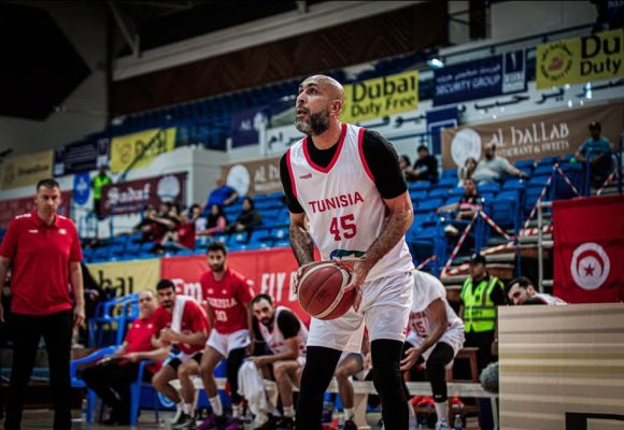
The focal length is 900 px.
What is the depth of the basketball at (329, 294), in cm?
404.3
